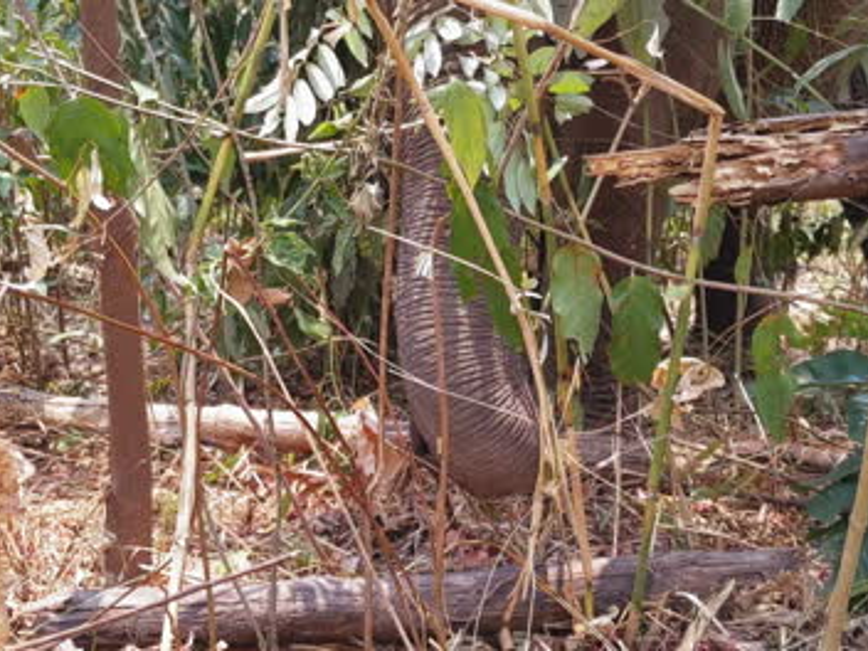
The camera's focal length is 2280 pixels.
I'm curious how wide the green leaf at (482, 260) is. 0.09 m
Compute the real length of the green leaf at (482, 260). 0.26 m
At what distance from the camera does the green leaf at (482, 260) appear? 3.52 m
